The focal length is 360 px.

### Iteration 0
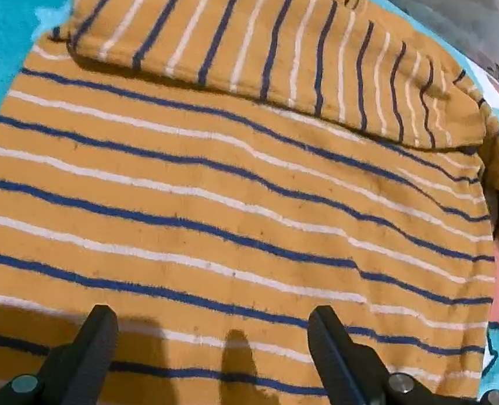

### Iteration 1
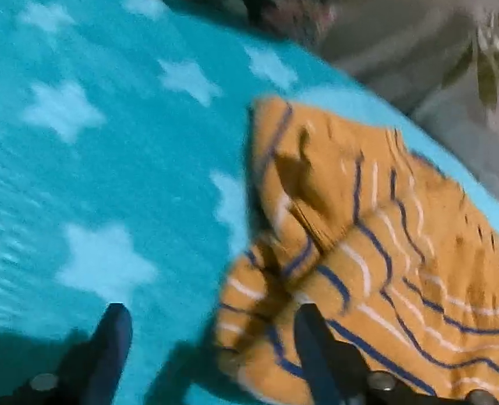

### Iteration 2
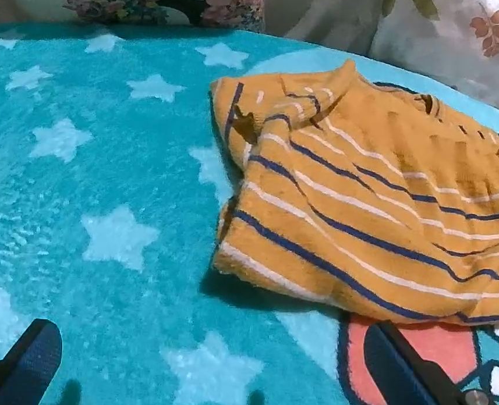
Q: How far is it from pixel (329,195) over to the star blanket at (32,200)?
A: 22.9 cm
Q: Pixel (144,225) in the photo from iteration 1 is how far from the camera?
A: 21.6 cm
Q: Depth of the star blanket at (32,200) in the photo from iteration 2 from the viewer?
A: 24.8 cm
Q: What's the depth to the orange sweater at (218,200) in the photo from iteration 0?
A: 20.6 cm
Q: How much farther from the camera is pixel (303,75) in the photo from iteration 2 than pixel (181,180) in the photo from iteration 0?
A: 17.8 cm
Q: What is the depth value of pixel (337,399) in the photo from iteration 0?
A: 8.5 cm
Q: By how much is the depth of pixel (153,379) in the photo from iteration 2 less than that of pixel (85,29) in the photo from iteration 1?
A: 7.4 cm
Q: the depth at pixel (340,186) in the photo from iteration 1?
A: 23.2 cm
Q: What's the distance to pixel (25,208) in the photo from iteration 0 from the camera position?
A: 16.5 cm
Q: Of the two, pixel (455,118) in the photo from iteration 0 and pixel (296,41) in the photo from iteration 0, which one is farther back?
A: pixel (455,118) in the photo from iteration 0
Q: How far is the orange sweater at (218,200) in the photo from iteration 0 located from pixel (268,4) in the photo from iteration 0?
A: 17.2 cm
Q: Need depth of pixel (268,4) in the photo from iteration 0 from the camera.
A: 25.9 cm
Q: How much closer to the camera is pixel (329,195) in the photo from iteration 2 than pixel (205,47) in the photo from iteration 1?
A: 7.4 cm
